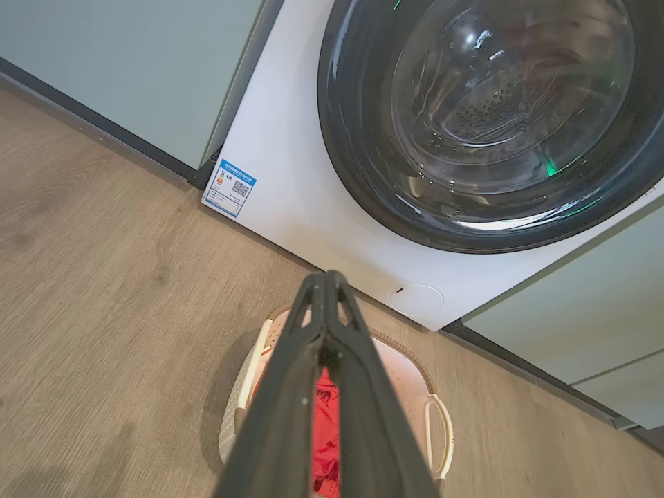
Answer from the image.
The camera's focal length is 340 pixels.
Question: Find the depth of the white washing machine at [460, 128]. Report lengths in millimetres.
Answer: Depth: 504 mm.

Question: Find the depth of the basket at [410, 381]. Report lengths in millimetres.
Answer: Depth: 544 mm.

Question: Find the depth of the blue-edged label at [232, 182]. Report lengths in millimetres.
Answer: Depth: 619 mm.

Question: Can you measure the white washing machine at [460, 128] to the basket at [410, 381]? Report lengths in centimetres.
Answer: roughly 40.1 cm

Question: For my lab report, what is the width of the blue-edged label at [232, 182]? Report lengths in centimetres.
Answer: About 6.9 cm across.

